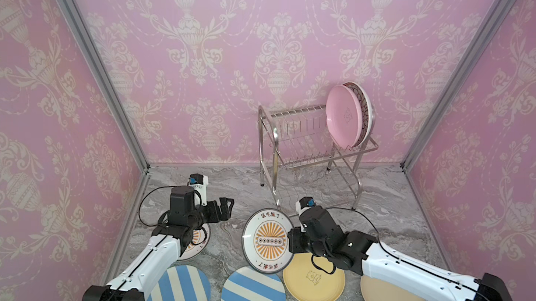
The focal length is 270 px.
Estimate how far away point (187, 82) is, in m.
0.97
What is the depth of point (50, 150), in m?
0.73
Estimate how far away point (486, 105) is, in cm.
84.3
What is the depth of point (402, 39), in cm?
85.1
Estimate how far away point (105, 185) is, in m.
0.98
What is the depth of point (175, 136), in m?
1.16
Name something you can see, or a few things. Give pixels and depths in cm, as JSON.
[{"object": "pink plate with bear", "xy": [339, 110], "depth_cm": 88.9}, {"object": "white floral plate, orange rim", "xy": [367, 106], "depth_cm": 76.7}]
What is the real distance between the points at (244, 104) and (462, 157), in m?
0.79
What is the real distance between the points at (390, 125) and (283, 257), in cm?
71.5
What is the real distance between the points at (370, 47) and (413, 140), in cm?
48.5
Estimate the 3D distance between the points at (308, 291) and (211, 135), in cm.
71.5
